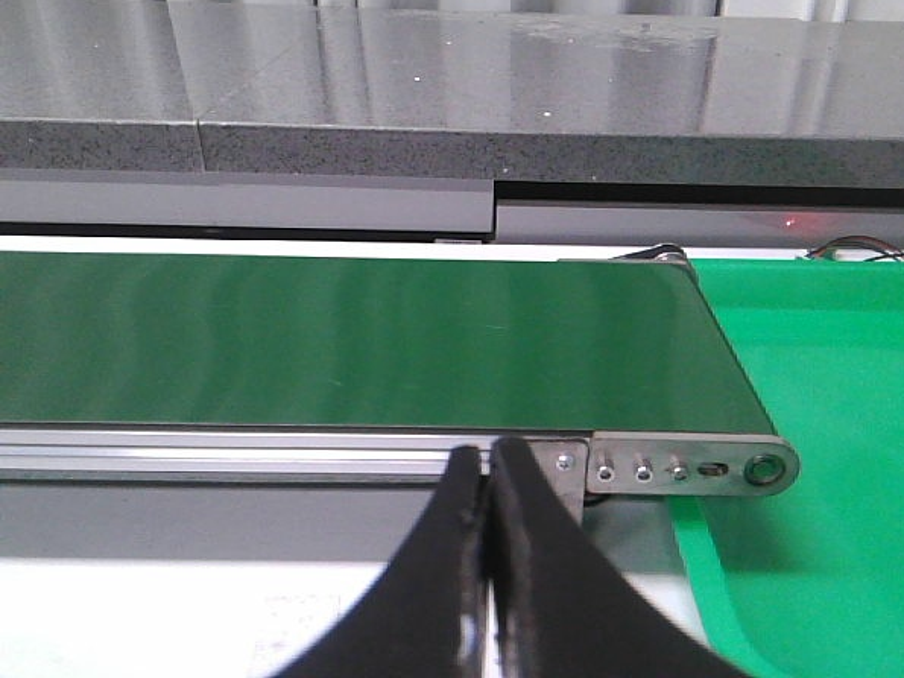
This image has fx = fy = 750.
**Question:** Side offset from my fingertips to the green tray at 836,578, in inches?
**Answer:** right by 5.7

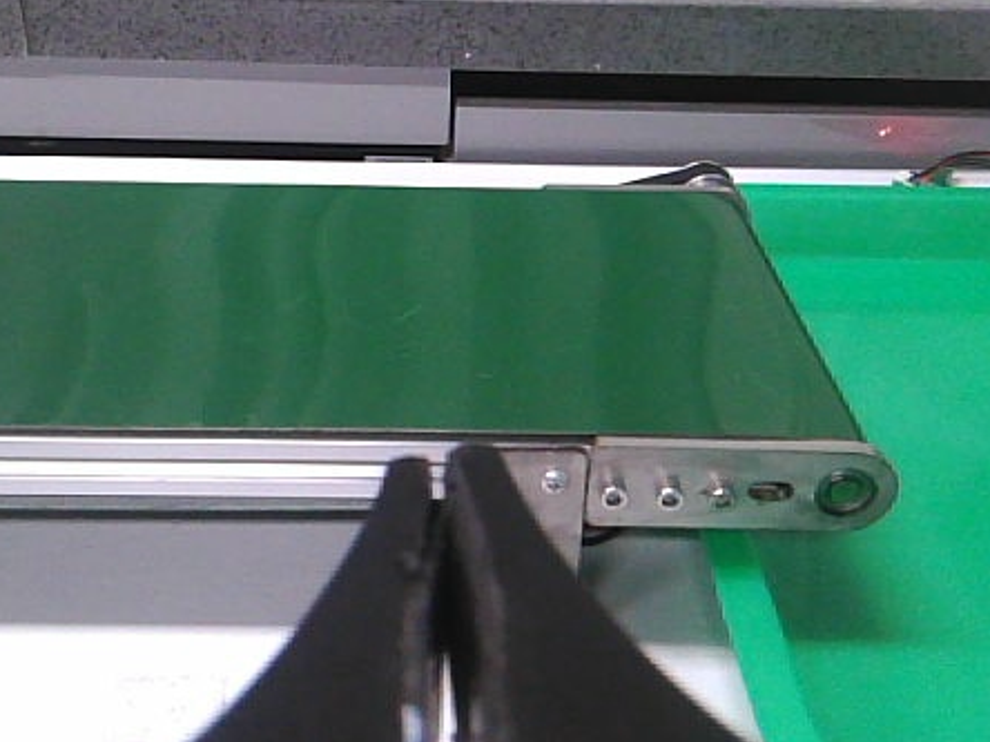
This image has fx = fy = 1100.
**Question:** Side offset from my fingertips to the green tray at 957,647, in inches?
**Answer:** right by 5.8

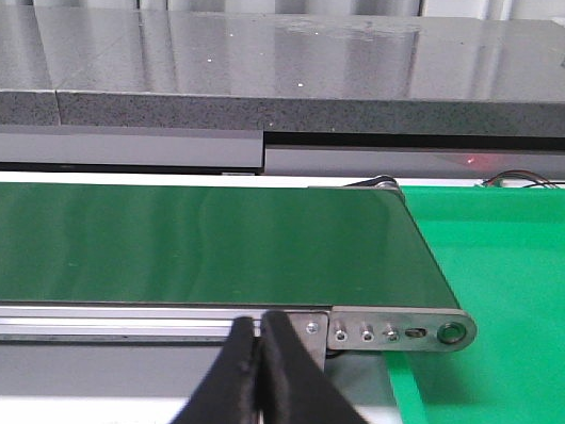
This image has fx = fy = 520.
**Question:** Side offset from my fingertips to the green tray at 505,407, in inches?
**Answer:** right by 5.8

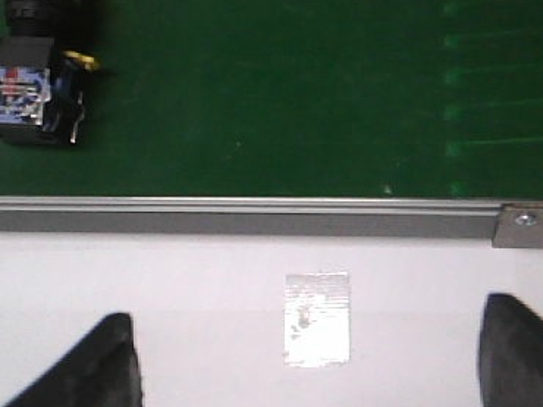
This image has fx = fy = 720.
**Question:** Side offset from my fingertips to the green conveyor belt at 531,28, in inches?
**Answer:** right by 3.4

